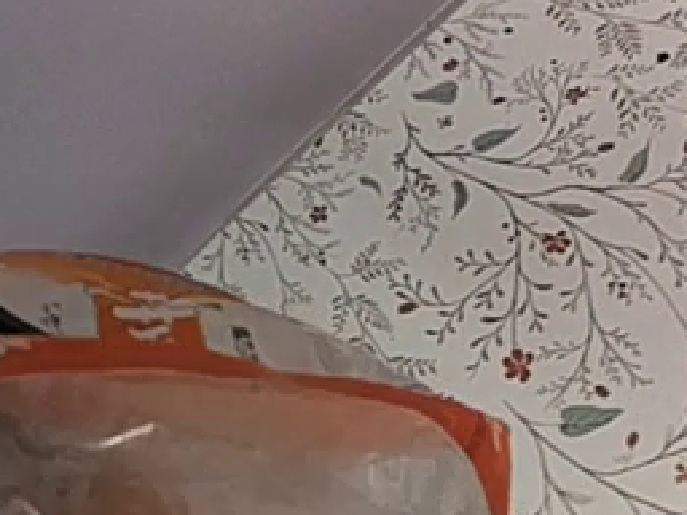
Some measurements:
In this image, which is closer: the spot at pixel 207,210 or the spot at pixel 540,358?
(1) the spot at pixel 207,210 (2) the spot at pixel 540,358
2

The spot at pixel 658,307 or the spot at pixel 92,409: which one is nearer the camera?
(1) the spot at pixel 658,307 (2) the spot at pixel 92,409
2

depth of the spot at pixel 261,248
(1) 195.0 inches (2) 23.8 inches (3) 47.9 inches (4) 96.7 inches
2

